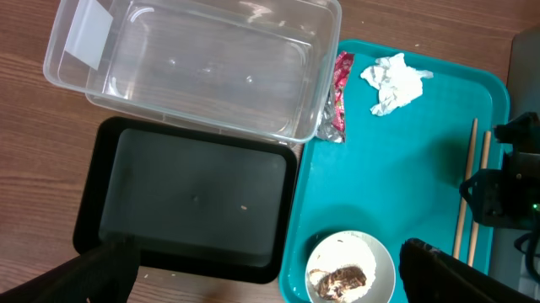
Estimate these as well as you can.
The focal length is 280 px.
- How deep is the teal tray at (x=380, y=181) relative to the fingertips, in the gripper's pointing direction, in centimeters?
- That'd be 28.5 centimeters.
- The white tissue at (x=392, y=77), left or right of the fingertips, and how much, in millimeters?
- Something like 179 millimeters right.
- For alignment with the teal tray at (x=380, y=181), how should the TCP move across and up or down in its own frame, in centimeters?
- Move the gripper 16.7 centimeters right and 15.1 centimeters down.
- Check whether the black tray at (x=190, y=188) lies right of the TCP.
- No
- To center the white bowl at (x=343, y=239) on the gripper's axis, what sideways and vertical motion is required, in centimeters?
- You'd move 10.5 centimeters right and 21.4 centimeters down.
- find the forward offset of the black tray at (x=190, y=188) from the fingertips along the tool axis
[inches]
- 10.3 inches forward.
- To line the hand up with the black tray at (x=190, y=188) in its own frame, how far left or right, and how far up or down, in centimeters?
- Move 11.6 centimeters left and 15.0 centimeters down.
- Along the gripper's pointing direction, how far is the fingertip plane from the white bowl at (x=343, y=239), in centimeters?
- About 22.8 centimeters, forward only.
